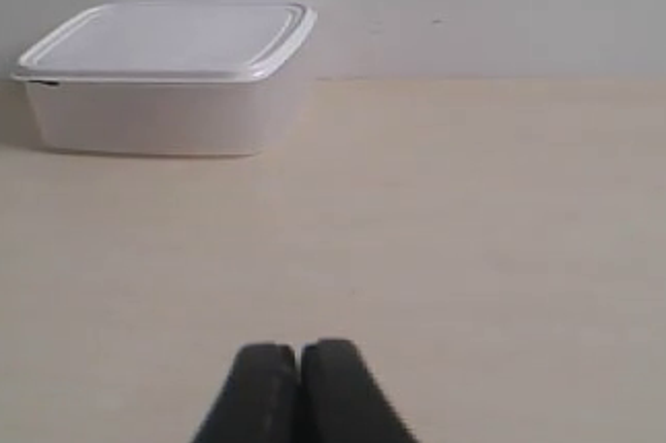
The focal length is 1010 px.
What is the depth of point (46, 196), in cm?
63.5
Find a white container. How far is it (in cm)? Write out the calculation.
Position in the image: (130, 77)
Edges: (17, 79), (310, 79)
Apparent span = 310 - 17 = 293 px
Real span: about 19.4 cm
Distance from the camera = focal length * real span / apparent span = 1010 * 19.4 / 293 = 66.9 cm
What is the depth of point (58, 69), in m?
0.661
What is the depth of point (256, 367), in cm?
10.8
